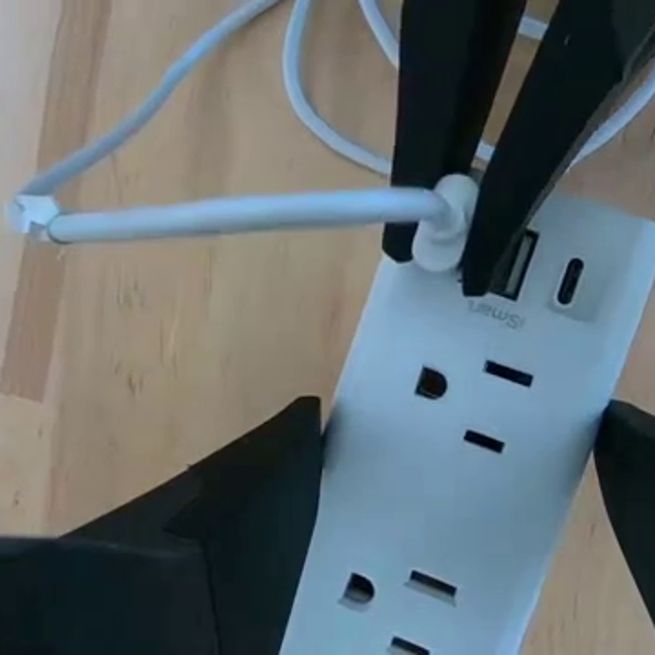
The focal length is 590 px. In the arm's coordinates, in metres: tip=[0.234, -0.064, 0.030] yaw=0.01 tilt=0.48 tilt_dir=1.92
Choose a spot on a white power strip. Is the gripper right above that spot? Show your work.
White power strip: at (477, 437)
Going straight down, the gripper lands at: (455, 436)
Offset right in the image ~ 0.004 m
Offset up in the image ~ 0.001 m
Image right, in the arm's axes = (cos(yaw), sin(yaw)) = (cos(0.01), sin(0.01)) = (1.000, 0.010)
Image up, in the arm's axes = (-sin(yaw), cos(yaw)) = (-0.010, 1.000)
Move = offset right * image right + offset up * image up = 0.004 * (1.000, 0.010) + 0.001 * (-0.010, 1.000) = (0.004, 0.001) m
Target = tip + move = (0.234, -0.064) + (0.004, 0.001) = (0.238, -0.063) m
Distance to move = sqrt(0.004**2 + 0.001**2) = 0.004 m
Lined up (within 0.02 m)? 0.004 < 0.02, so yes
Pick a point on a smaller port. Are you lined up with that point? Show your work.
Smaller port: at (568, 282)
Going straight down, the gripper lands at: (455, 436)
Offset right in the image ~ 0.020 m
Offset up in the image ~ 0.027 m
Image right, in the arm's axes = (cos(yaw), sin(yaw)) = (cos(0.01), sin(0.01)) = (1.000, 0.010)
Image up, in the arm's axes = (-sin(yaw), cos(yaw)) = (-0.010, 1.000)
Move = offset right * image right + offset up * image up = 0.020 * (1.000, 0.010) + 0.027 * (-0.010, 1.000) = (0.020, 0.027) m
Target = tip + move = (0.234, -0.064) + (0.020, 0.027) = (0.254, -0.037) m
Distance to move = sqrt(0.020**2 + 0.027**2) = 0.034 m
Lined up (within 0.02 m)? 0.034 >= 0.02, so no
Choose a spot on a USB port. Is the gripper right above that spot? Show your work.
USB port: at (521, 268)
Going straight down, the gripper lands at: (455, 436)
Offset right in the image ~ 0.012 m
Offset up in the image ~ 0.030 m
Image right, in the arm's axes = (cos(yaw), sin(yaw)) = (cos(0.01), sin(0.01)) = (1.000, 0.010)
Image up, in the arm's axes = (-sin(yaw), cos(yaw)) = (-0.010, 1.000)
Move = offset right * image right + offset up * image up = 0.012 * (1.000, 0.010) + 0.030 * (-0.010, 1.000) = (0.012, 0.030) m
Target = tip + move = (0.234, -0.064) + (0.012, 0.030) = (0.246, -0.034) m
Distance to move = sqrt(0.012**2 + 0.030**2) = 0.032 m
Lined up (within 0.02 m)? 0.032 >= 0.02, so no
